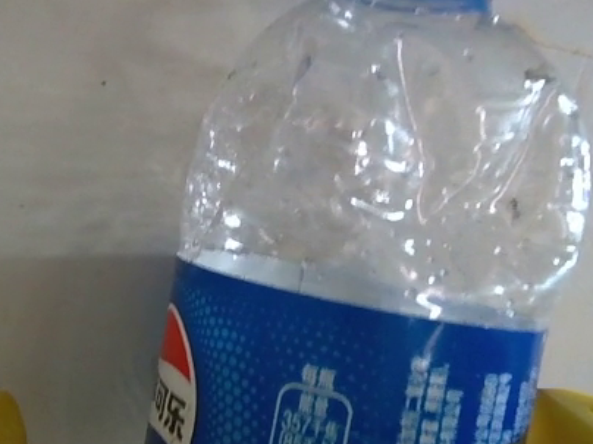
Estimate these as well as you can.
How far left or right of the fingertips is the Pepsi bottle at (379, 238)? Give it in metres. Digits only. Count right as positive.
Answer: 0.012
